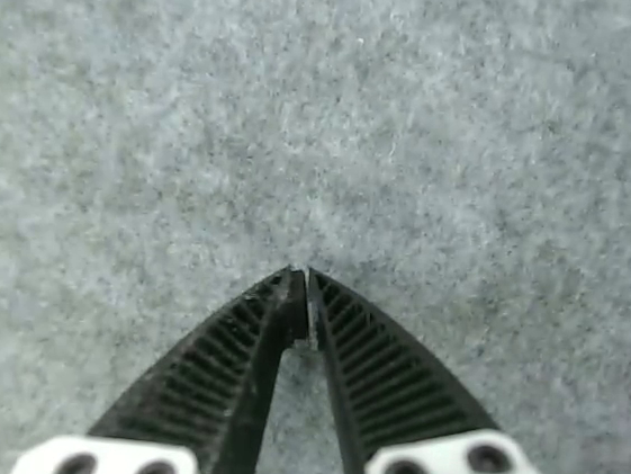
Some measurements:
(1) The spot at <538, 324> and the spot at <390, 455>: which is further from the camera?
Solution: the spot at <538, 324>
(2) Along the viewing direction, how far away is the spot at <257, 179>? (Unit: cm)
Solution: 13.0 cm
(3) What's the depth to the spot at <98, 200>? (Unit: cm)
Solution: 12.6 cm
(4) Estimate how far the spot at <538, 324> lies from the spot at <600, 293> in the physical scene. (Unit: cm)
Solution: 2.0 cm
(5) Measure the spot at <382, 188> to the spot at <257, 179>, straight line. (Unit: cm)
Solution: 3.3 cm
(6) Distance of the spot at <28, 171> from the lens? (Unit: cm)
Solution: 12.4 cm
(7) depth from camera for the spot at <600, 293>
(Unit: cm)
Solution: 14.2 cm
